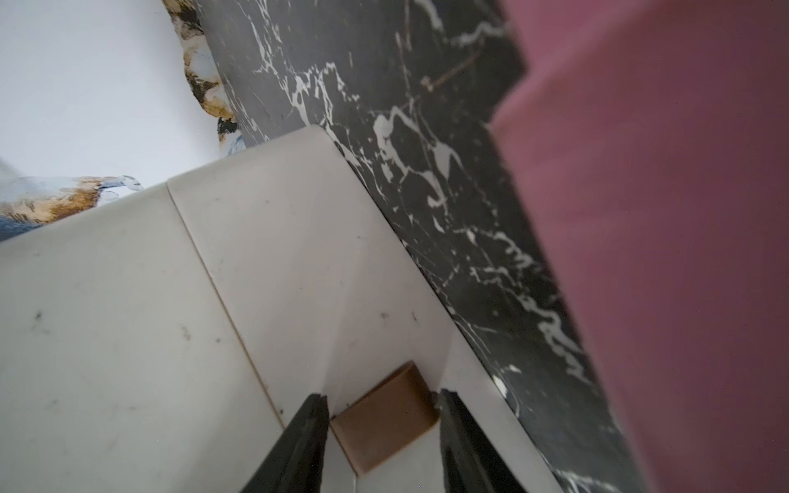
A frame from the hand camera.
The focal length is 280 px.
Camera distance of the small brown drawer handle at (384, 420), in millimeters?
101 mm
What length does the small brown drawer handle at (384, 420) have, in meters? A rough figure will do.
0.04 m
